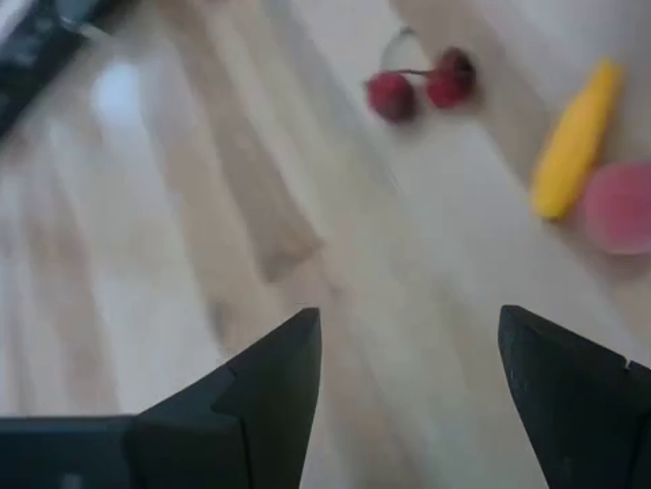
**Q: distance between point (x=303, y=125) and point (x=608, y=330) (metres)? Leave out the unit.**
0.174

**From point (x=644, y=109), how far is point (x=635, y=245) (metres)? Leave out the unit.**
0.053

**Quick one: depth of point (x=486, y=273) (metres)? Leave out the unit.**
0.172

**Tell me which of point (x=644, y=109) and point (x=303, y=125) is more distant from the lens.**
point (x=303, y=125)

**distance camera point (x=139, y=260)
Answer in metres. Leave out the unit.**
0.294

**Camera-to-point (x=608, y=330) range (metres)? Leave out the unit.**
0.145

